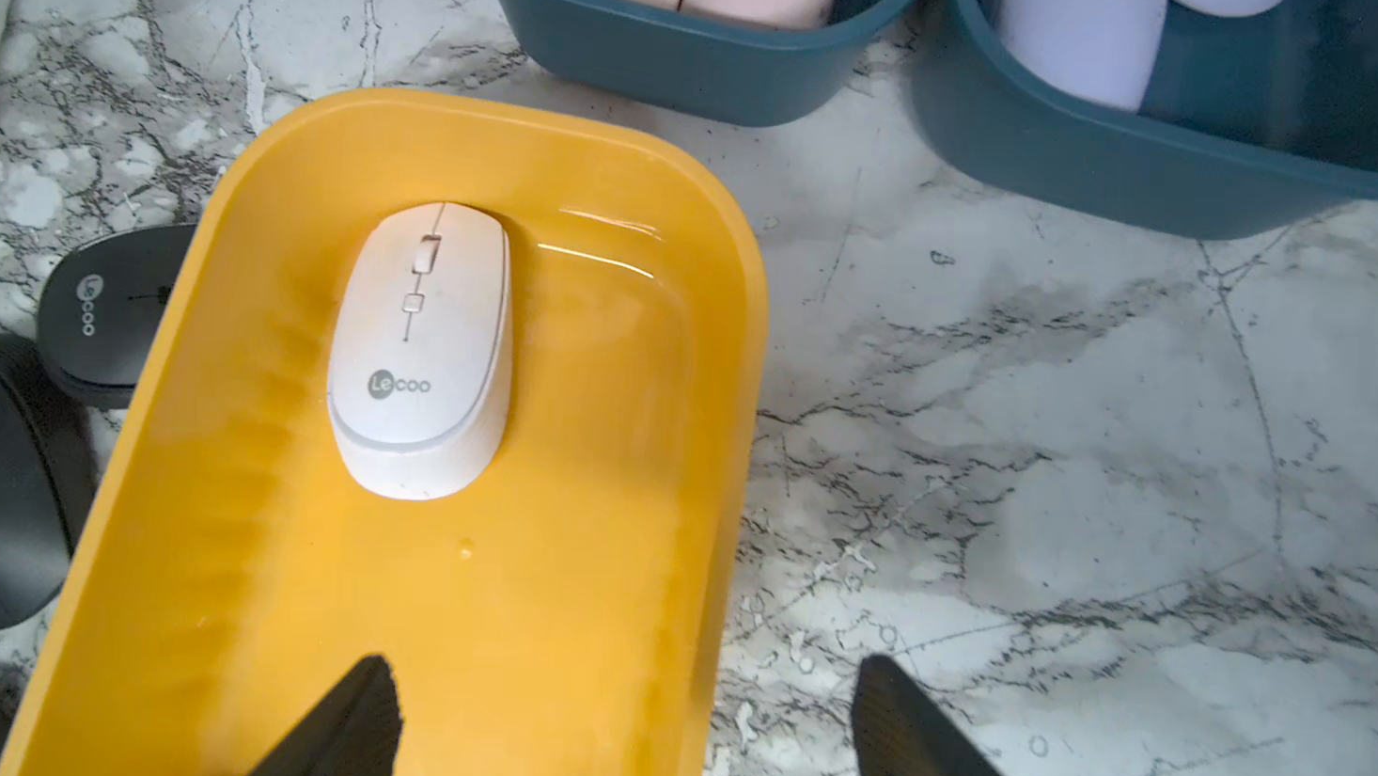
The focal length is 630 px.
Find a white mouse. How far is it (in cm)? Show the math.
Position in the image: (424, 341)
Endpoints: (331, 346), (512, 355)
Apparent span = √((512 - 331)² + (355 - 346)²) = 181 px
Real span ≈ 5.9 cm
Distance = focal length × real span / apparent span = 630 × 5.9 / 181 = 20.5 cm
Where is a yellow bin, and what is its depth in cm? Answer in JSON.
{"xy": [537, 596], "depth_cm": 21.7}
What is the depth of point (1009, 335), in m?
0.231
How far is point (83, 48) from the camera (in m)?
0.286
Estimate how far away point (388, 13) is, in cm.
28.2
